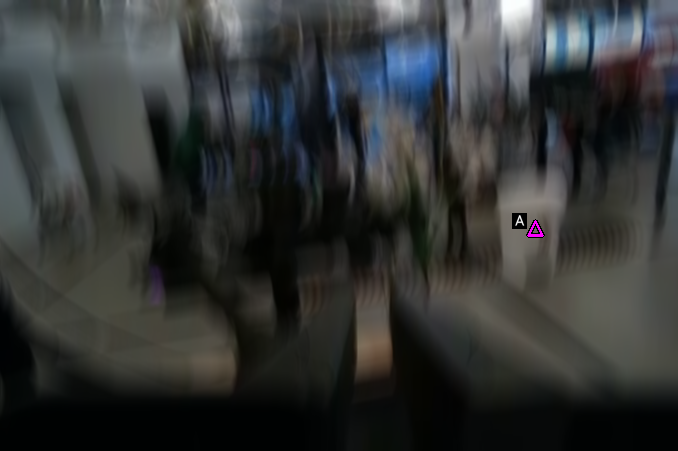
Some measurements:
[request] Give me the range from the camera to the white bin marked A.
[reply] Roughly 2.77m.
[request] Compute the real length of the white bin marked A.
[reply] Roughly 0.63m.
